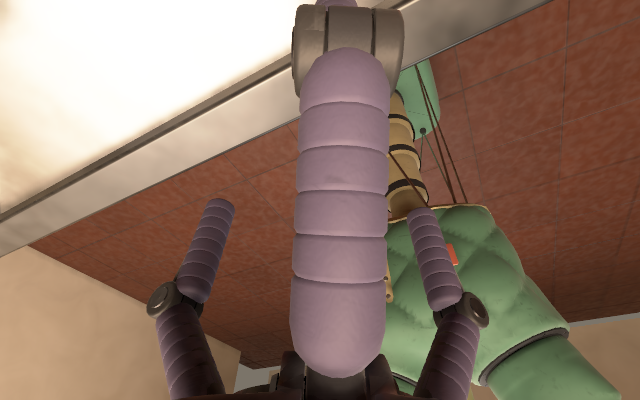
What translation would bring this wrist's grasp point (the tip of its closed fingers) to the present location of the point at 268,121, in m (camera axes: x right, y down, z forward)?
(-0.051, -0.060, 0.159)

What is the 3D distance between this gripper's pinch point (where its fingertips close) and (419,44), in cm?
17.0

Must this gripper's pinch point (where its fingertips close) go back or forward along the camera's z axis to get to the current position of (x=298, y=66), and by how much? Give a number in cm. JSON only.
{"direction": "back", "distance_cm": 8.6}

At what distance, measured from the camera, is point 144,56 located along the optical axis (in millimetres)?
277

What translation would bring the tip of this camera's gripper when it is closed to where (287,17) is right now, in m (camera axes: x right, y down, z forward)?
(-0.029, -0.137, 0.122)

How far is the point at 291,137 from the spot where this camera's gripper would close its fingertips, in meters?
1.541

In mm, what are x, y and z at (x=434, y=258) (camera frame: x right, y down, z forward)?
(48, 24, 127)

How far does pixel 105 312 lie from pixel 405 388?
123.36 inches

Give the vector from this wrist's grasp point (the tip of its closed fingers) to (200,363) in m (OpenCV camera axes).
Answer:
(-0.037, 0.063, -0.040)

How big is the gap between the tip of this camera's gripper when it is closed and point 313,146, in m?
0.089

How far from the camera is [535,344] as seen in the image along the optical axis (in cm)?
45.5

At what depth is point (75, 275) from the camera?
2.629 meters

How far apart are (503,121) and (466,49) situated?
0.461 meters

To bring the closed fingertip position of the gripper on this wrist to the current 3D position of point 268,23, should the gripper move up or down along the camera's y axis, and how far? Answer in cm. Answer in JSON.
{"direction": "up", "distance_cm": 13.4}

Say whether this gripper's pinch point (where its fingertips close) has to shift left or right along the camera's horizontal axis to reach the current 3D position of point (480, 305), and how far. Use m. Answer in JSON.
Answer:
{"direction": "right", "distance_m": 0.060}

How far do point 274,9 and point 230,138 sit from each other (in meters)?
0.121

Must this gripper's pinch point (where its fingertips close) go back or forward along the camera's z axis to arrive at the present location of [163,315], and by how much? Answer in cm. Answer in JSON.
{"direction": "back", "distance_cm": 2.4}

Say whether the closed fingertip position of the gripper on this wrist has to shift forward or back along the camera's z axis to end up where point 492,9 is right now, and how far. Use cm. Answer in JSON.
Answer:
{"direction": "forward", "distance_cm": 9.0}

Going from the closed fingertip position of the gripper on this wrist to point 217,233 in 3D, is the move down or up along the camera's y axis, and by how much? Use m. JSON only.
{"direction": "down", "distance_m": 0.029}

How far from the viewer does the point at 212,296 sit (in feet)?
9.727
